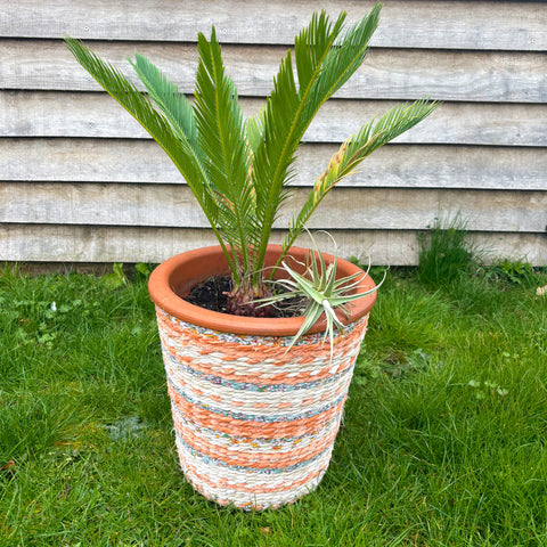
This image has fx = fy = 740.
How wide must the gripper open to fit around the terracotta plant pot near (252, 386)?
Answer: 266mm
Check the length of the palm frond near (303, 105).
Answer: 338mm
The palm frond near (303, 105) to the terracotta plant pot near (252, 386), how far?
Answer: 368mm
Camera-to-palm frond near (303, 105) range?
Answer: 917mm
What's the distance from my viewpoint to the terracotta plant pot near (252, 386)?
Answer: 978mm
